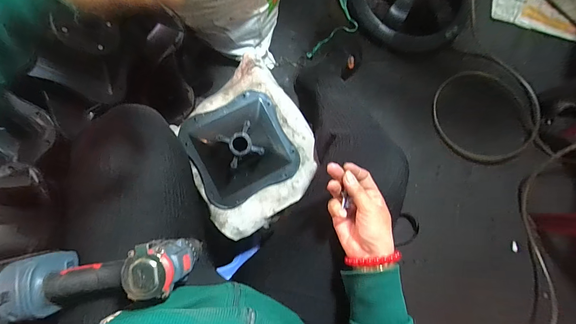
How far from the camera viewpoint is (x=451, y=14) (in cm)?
93.2

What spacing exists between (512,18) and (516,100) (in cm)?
30.4

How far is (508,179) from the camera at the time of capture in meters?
0.918

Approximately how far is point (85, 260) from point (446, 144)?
2.990 feet

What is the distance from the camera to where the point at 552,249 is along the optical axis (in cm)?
88.8

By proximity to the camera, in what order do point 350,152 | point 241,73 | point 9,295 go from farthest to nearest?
point 241,73
point 350,152
point 9,295

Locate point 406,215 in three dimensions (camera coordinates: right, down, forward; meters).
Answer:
(0.343, 0.155, 0.841)

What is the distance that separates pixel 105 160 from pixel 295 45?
0.637 meters

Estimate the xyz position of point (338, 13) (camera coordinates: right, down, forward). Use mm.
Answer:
(161, -468, 918)

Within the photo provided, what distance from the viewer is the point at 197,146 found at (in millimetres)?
535

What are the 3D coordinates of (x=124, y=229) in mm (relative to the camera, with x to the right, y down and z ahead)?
(-230, 95, 408)

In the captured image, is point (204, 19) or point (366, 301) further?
point (204, 19)

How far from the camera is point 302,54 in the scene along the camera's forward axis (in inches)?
34.16

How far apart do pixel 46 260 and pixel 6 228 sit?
0.803 ft

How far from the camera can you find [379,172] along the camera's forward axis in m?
0.447

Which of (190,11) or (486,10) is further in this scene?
(486,10)

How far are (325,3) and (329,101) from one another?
0.471m

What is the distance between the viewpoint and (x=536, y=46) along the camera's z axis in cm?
101.1

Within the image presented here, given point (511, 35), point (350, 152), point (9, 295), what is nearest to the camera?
point (9, 295)

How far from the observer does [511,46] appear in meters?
0.971

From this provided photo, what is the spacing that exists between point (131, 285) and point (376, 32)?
933 millimetres

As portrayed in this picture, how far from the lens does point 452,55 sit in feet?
3.189

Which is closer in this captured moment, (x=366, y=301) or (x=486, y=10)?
(x=366, y=301)
